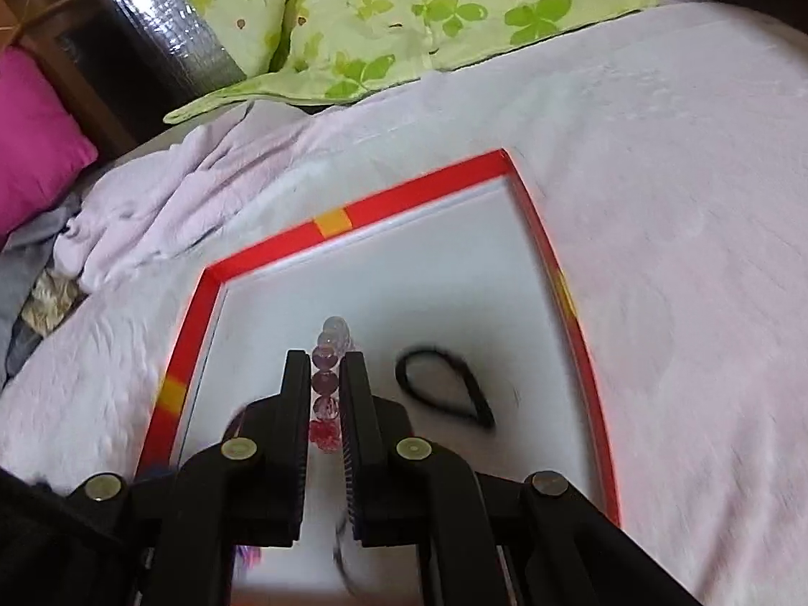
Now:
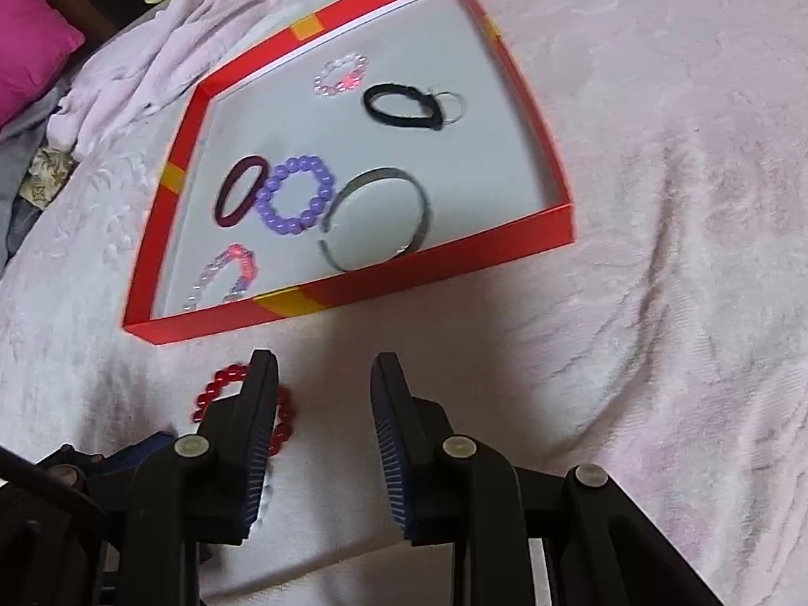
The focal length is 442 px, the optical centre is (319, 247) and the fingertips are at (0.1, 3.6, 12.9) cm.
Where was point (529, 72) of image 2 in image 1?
[599, 346]
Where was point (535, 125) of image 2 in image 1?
[598, 432]
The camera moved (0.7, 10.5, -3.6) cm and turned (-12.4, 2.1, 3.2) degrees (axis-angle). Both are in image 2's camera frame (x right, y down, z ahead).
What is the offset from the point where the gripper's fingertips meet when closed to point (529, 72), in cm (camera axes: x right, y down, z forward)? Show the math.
Same point in image 1: (599, 346)
Lens distortion: too large to triangulate
Estimated depth ≈ 22.9 cm
Right of the camera ≈ 12.7 cm
Down from the camera ≈ -10.6 cm
Offset = (right, down, depth) - fingertips = (12.7, -10.6, 22.9) - (0.1, 3.6, 12.9) = (12.6, -14.2, 10.0) cm
Is that point where the fingertips would close? no
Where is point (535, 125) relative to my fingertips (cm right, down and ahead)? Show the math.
Same point in image 1: (598, 432)
Lens distortion: too large to triangulate
Estimated depth ≈ 19.1 cm
Right of the camera ≈ 10.6 cm
Down from the camera ≈ -6.0 cm
Offset = (right, down, depth) - fingertips = (10.6, -6.0, 19.1) - (0.1, 3.6, 12.9) = (10.5, -9.6, 6.2) cm
Is that point where the fingertips would close? no
